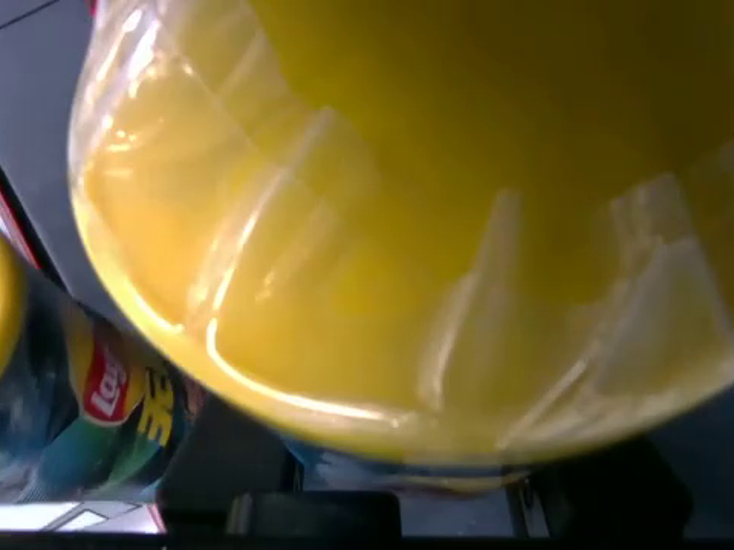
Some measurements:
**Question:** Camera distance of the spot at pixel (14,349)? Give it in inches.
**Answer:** 3.8 inches

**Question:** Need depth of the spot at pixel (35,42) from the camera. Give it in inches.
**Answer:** 17.8 inches

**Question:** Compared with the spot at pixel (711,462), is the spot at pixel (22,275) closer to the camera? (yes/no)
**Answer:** yes

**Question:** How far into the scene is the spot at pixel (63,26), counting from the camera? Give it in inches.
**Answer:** 18.1 inches

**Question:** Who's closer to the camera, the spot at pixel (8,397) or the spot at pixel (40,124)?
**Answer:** the spot at pixel (8,397)

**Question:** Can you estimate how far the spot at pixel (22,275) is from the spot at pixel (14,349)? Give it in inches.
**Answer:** 0.6 inches

